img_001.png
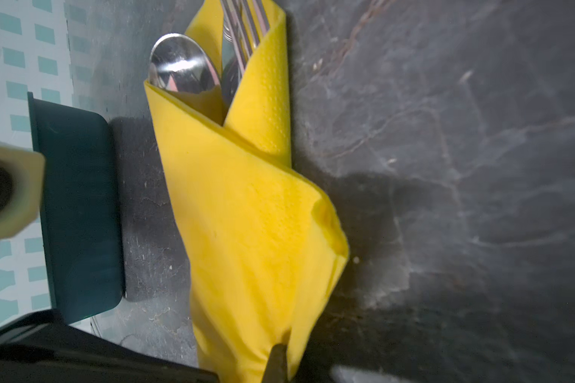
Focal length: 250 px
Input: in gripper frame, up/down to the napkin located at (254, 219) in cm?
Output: Up 4.5 centimeters.
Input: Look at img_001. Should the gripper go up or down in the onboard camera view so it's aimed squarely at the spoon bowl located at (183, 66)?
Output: Up.
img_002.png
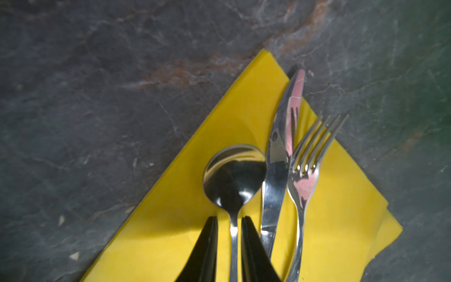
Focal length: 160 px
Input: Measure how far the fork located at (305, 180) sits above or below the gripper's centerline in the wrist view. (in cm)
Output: Up 1.9 centimeters.
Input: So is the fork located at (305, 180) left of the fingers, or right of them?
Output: Right.
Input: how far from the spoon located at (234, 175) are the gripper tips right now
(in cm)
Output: Approx. 3.3 centimeters.
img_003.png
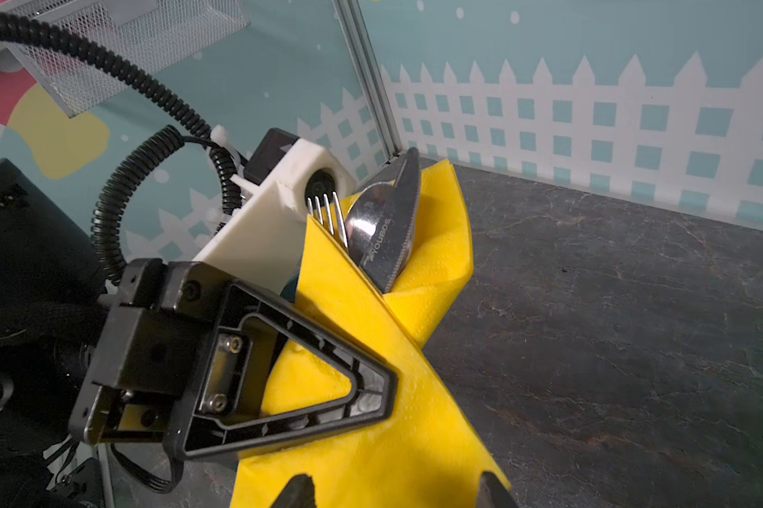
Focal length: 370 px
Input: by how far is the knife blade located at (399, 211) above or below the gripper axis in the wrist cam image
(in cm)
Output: Up 4.5 centimeters.
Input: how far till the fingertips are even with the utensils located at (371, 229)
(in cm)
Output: Approx. 8.8 centimeters.
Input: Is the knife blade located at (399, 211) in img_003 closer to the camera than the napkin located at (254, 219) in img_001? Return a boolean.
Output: False
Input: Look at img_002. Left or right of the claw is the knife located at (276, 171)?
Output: Right.
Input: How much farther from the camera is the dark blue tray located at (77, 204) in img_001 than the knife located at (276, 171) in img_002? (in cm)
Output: 16.7 centimeters.
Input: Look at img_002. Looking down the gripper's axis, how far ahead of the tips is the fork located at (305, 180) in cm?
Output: Approx. 1.7 centimeters.
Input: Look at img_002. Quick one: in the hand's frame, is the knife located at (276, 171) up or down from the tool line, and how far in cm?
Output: Up 2.8 centimeters.
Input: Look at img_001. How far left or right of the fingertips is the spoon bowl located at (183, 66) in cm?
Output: Left 4.7 centimeters.
